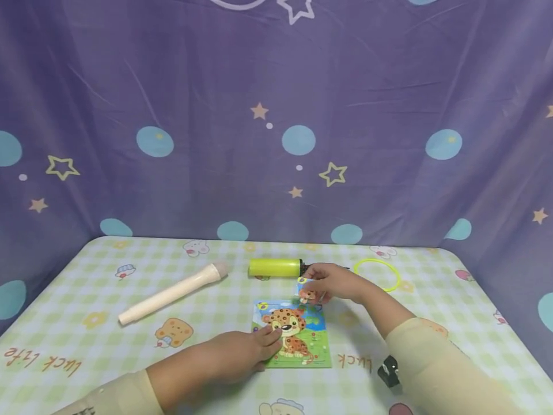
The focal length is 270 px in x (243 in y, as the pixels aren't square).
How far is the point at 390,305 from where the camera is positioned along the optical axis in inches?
17.09

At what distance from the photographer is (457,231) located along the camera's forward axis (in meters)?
0.731

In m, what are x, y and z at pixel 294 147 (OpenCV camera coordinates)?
(0.041, -0.146, 0.601)

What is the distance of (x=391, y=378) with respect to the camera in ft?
1.355

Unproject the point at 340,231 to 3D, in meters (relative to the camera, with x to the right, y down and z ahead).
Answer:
(0.173, 0.071, 0.739)

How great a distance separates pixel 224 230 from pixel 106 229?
1.044ft

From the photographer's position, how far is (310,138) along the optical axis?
0.585 meters

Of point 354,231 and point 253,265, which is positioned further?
point 354,231

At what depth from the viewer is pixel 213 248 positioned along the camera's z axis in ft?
2.417

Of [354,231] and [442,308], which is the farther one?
[354,231]

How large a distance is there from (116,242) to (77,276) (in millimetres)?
130

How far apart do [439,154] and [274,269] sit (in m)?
0.468

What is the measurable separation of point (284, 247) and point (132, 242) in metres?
0.415

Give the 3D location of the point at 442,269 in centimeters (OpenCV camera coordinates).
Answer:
(42.8, 17.7, 69.7)

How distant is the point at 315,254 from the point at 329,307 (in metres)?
0.191

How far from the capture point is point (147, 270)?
664mm

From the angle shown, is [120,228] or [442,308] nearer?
[442,308]

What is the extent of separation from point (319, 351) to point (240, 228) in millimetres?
371

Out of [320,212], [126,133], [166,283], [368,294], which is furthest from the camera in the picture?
[320,212]

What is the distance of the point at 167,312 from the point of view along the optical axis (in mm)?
571

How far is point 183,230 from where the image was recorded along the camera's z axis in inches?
29.24

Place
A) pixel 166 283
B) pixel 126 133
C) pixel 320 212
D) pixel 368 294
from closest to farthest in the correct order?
1. pixel 368 294
2. pixel 126 133
3. pixel 166 283
4. pixel 320 212

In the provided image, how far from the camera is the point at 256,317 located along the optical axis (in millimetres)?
562
